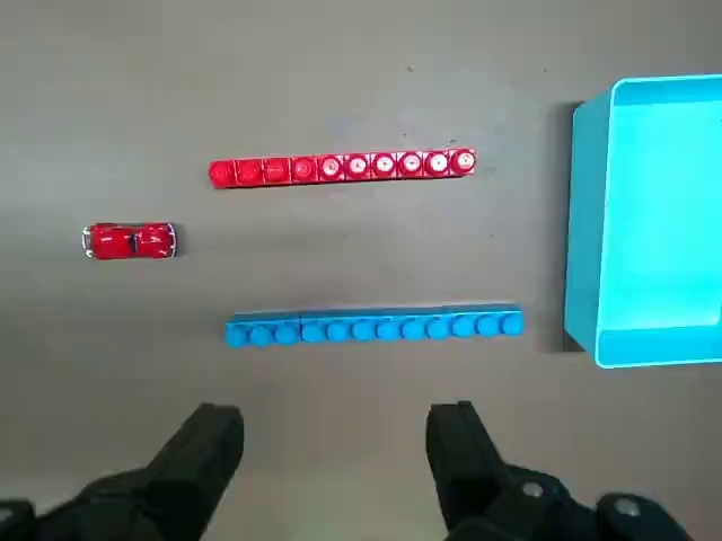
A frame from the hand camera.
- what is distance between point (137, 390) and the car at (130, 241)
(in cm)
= 22.0
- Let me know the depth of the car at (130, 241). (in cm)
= 52.8
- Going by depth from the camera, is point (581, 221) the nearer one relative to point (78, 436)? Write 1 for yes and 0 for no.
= 1
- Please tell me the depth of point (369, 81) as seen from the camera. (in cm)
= 53.5
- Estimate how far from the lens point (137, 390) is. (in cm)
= 60.8
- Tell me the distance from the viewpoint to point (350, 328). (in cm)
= 54.7
